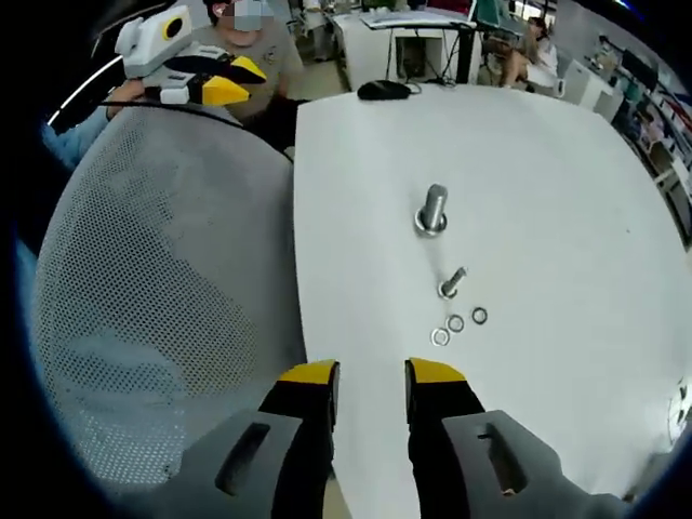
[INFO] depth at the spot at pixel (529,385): 17.1 cm
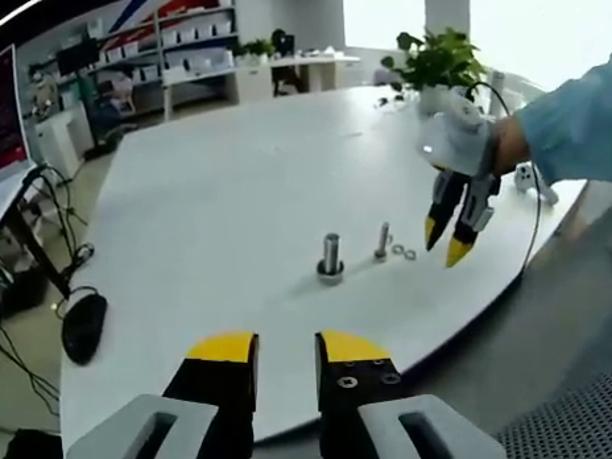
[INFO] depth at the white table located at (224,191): 55.5 cm
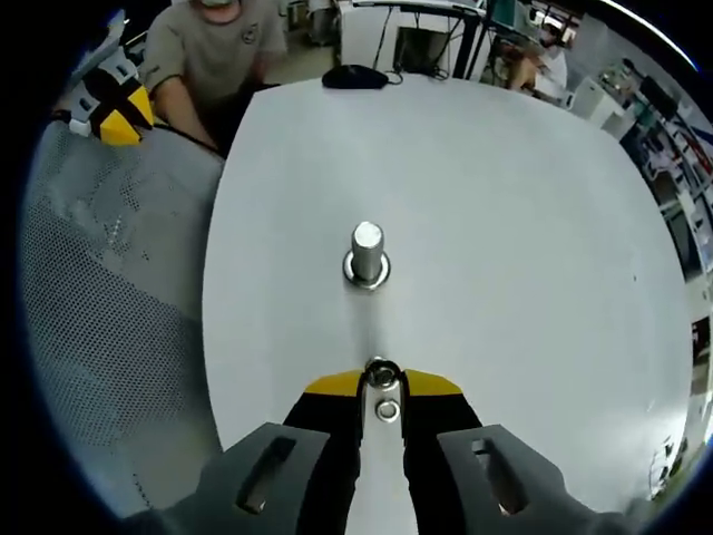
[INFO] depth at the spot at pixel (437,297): 19.4 cm
